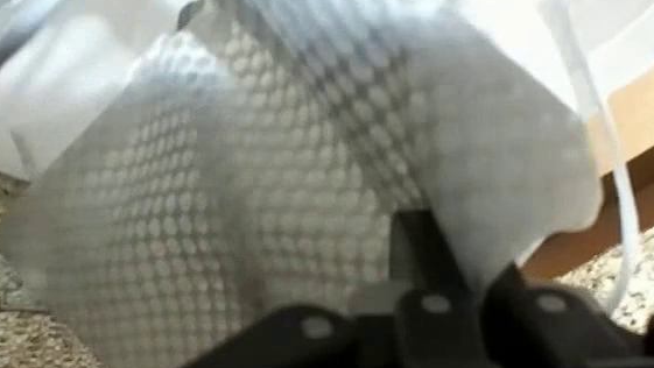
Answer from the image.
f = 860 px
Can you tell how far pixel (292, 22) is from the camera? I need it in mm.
Its depth is about 176 millimeters.
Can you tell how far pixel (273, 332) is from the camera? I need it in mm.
Its depth is about 118 millimeters.
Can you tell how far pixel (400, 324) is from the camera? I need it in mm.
Its depth is about 124 millimeters.
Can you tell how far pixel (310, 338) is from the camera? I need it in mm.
Its depth is about 118 millimeters.
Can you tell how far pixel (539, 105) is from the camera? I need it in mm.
Its depth is about 155 millimeters.
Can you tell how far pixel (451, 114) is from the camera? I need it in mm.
Its depth is about 158 millimeters.
